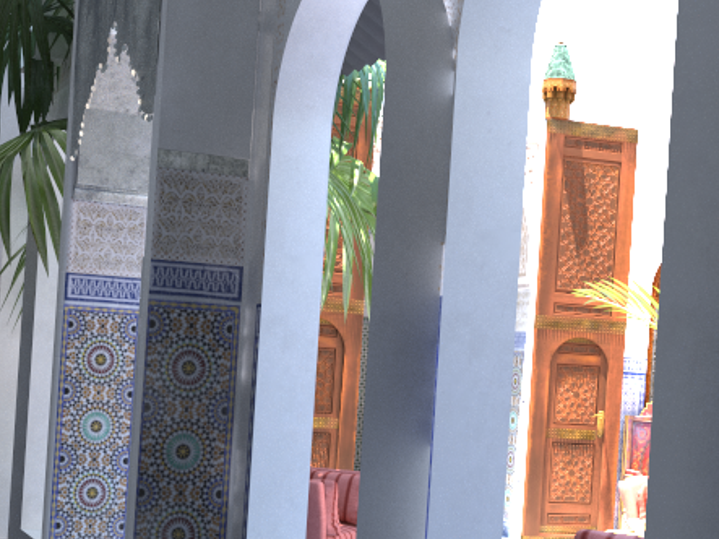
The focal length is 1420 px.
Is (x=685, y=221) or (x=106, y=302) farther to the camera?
(x=106, y=302)

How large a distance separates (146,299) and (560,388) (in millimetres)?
4730

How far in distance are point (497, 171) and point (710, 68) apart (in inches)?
25.7

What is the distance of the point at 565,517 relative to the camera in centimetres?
813

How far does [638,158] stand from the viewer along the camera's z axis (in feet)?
27.9

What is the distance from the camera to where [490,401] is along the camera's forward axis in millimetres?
2498

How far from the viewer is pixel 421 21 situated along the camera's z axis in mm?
2856

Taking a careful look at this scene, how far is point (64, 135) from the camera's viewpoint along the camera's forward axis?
5.73 metres

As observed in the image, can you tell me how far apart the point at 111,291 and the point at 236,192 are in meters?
1.11

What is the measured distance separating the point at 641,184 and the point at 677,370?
6.78 m

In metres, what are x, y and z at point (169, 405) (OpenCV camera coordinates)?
(-0.52, 0.37, 3.88)

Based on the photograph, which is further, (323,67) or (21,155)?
(21,155)

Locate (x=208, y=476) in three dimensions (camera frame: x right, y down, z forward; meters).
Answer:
(-0.42, 0.57, 3.91)

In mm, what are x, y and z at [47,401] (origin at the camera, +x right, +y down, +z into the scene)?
(-1328, 568, 6064)

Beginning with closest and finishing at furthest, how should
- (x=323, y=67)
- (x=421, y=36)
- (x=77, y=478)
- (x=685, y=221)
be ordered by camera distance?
1. (x=685, y=221)
2. (x=421, y=36)
3. (x=323, y=67)
4. (x=77, y=478)

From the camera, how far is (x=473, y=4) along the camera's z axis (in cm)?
250

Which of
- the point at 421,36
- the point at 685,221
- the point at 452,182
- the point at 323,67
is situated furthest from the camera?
the point at 323,67

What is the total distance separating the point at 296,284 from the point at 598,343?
509 cm

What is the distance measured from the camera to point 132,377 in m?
4.93

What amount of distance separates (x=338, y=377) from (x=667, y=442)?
228 inches

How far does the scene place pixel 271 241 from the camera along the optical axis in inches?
133

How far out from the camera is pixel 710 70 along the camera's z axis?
6.28 feet

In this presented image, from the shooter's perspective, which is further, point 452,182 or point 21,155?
point 21,155
